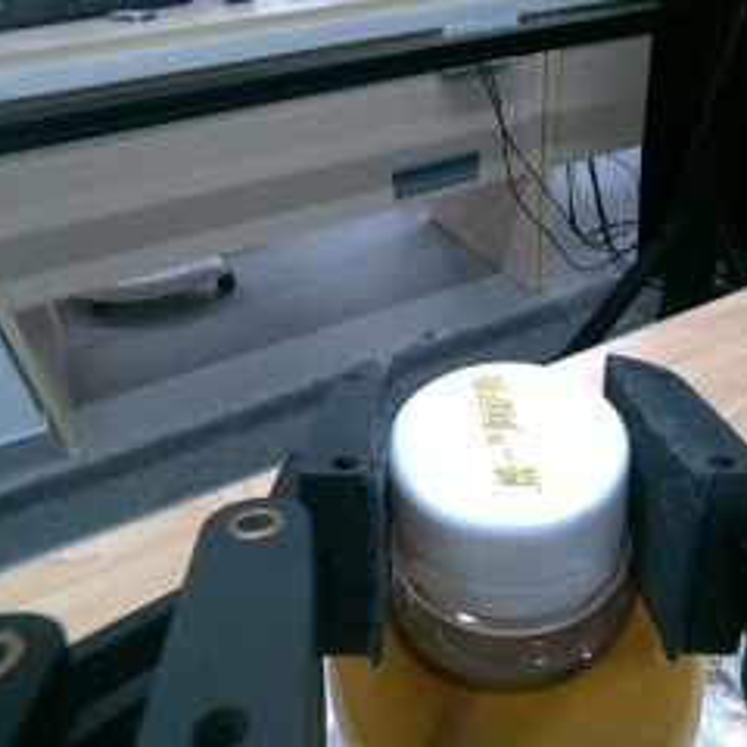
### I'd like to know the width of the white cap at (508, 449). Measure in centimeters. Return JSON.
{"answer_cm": 3}

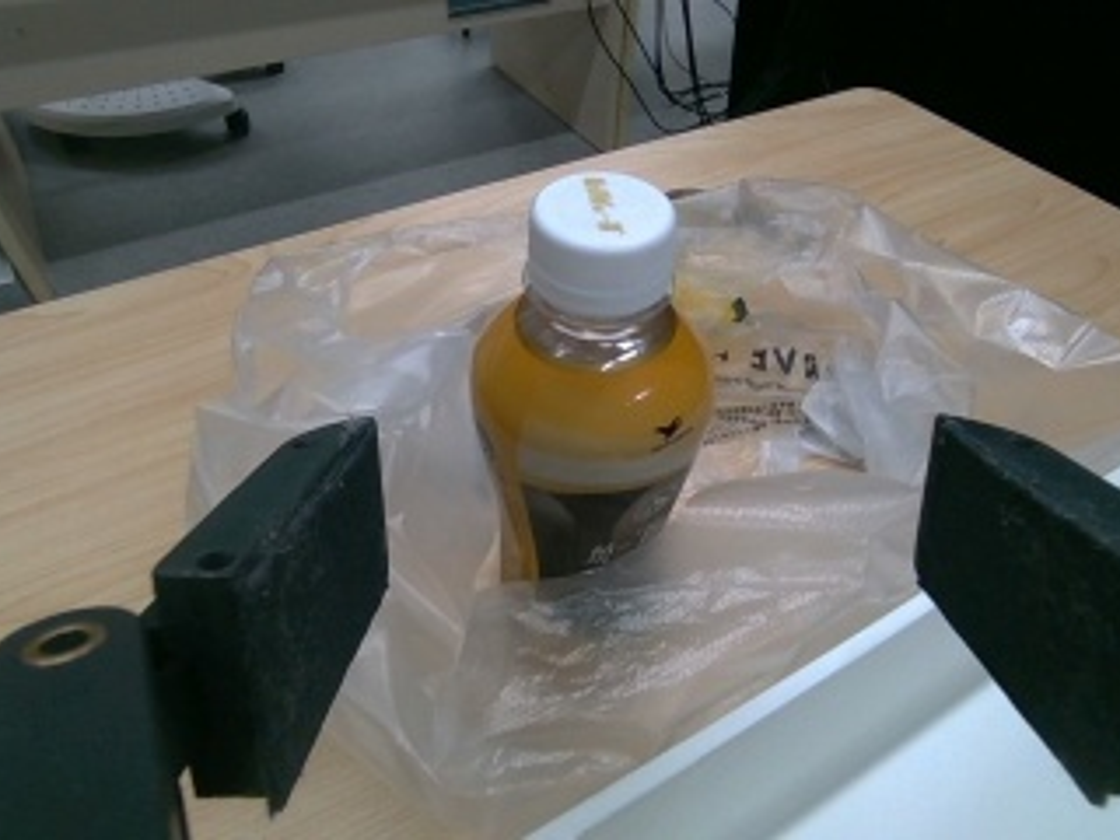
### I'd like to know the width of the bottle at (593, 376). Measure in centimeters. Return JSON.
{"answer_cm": 5}

